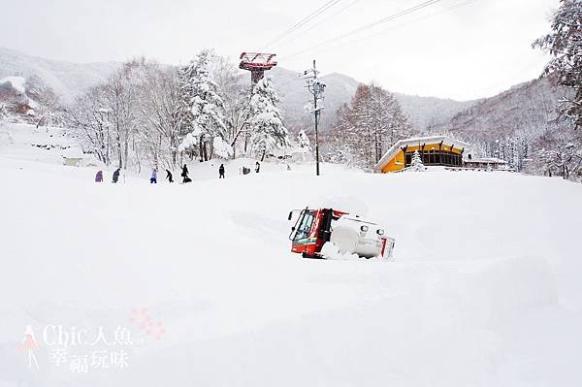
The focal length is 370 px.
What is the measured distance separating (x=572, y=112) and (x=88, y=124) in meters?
52.2

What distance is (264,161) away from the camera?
153 ft

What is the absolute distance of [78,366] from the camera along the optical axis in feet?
13.4

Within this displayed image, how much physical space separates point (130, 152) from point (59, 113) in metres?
36.2

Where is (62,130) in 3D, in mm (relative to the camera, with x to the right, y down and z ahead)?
(-41046, -11329, 66188)

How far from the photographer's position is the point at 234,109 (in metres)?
50.2

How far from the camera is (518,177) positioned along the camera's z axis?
22328 mm

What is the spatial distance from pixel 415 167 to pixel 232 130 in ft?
84.8

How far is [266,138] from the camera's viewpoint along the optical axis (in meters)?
44.3

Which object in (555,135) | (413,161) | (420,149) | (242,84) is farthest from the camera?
(242,84)

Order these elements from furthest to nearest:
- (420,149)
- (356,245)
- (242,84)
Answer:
(242,84) → (420,149) → (356,245)

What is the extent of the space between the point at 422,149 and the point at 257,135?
1938cm

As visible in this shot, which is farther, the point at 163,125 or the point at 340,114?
the point at 340,114

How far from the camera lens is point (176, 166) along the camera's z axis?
45531 mm

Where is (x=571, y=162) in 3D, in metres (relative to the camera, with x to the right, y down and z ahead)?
(14.37, -1.59, 18.84)

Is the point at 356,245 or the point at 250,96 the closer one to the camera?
the point at 356,245

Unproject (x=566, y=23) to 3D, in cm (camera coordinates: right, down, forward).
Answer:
(1256, -773, 1677)

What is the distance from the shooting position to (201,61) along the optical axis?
146ft

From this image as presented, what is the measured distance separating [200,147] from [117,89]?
1447 centimetres

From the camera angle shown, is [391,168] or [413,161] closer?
[413,161]

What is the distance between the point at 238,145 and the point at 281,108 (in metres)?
8.68

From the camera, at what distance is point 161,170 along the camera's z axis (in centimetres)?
4638

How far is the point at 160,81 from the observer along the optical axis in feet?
149
